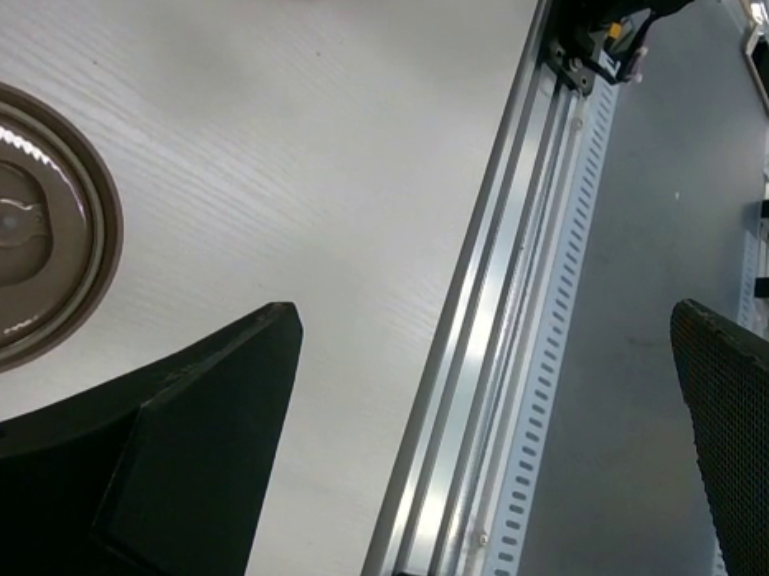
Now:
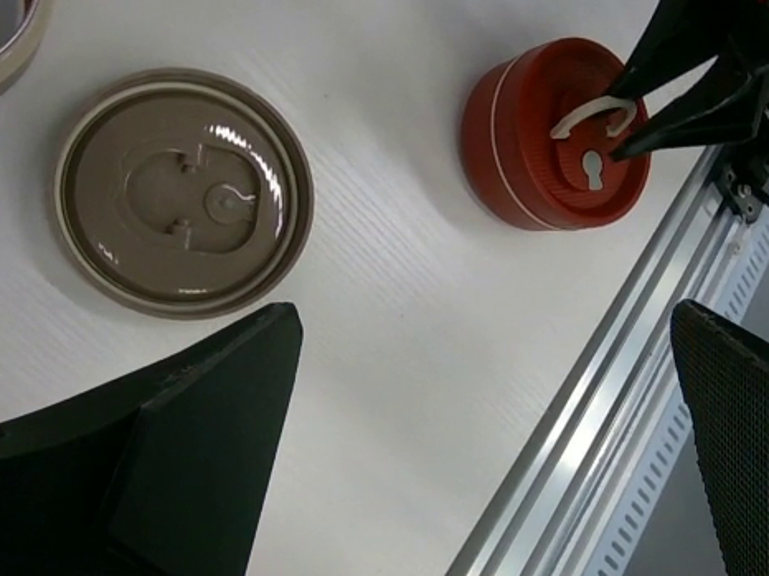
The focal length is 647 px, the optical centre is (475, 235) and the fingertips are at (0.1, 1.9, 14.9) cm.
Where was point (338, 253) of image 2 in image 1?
[167, 239]
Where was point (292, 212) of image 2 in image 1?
[95, 208]
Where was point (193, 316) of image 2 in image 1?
[2, 366]
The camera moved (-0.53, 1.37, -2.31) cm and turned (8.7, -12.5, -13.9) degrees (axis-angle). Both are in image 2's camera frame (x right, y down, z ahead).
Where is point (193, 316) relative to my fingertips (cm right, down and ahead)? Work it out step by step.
In image 1: (2, 366)
Lens distortion: small
Without the rotation = (2, 366) rotated by (-8.7, 12.5, 13.9) degrees = (155, 356)
Shift in y = 356 − 316 = 40 px
Pixels from centre = 356 − 235 = 121 px
Depth = (focal length × move down − pixels from centre × move ahead) / shift = (647 × 1.37 − 121 × (-2.31)) / 40 = (886.39 − (-279.51)) / 40 = 1165.9 / 40 = 29.1 cm
Right of the camera = (x − centre x) × depth / focal length = (193 − 475) × 29.1 / 647 = -12.7 cm
Down from the camera = (y − centre y) × depth / focal length = (316 − 235) × 29.1 / 647 = 3.6 cm
Offset = (right, down, depth) − fingertips = (-12.7, 3.6, 29.1) − (0.1, 1.9, 14.9) = (-12.8, 1.7, 14.2) cm
Is that point where the fingertips would close? no
